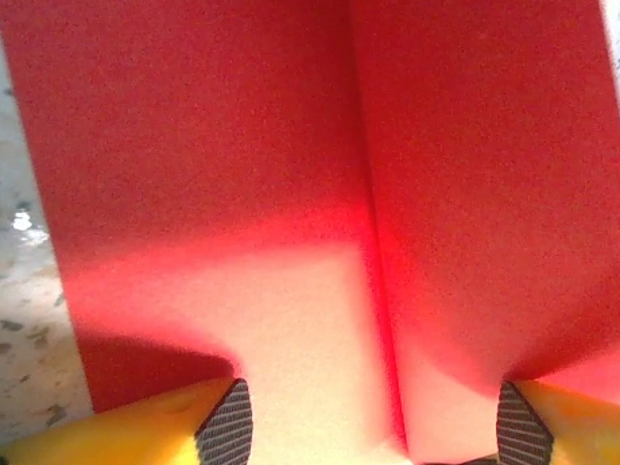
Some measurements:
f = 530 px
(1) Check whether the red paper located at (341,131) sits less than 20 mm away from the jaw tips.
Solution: no
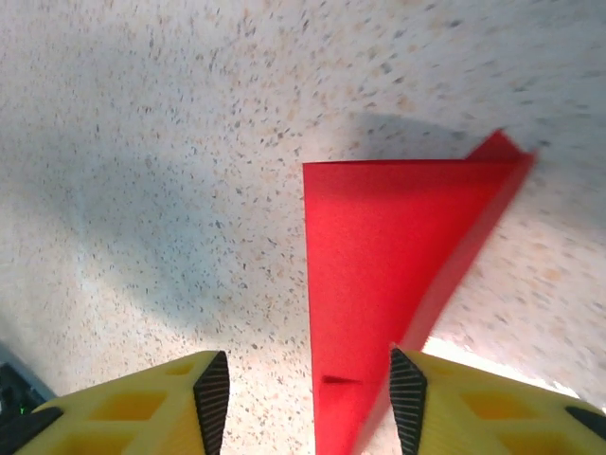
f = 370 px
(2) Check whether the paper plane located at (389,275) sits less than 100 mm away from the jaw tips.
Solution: yes
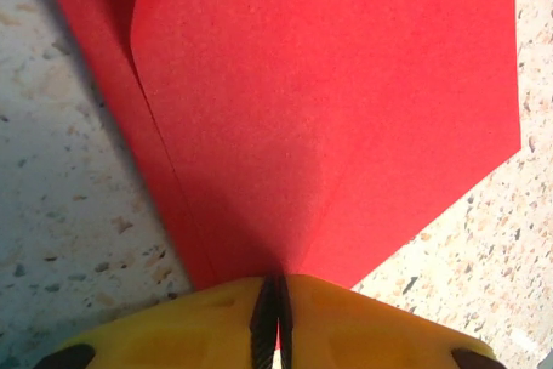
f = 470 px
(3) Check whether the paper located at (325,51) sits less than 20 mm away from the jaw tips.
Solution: no
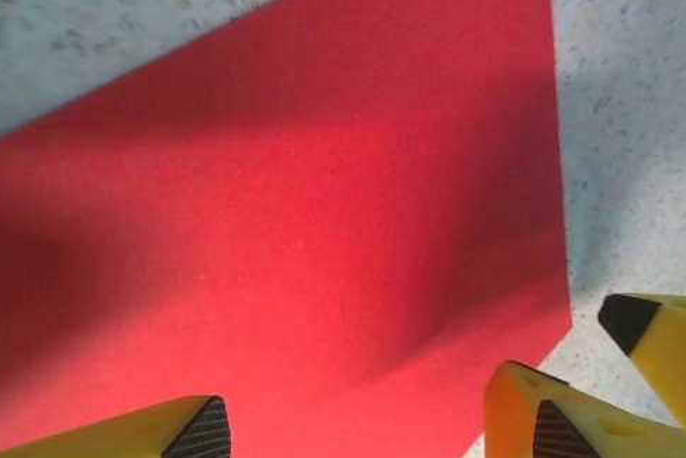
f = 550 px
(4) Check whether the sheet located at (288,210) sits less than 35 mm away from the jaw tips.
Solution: no
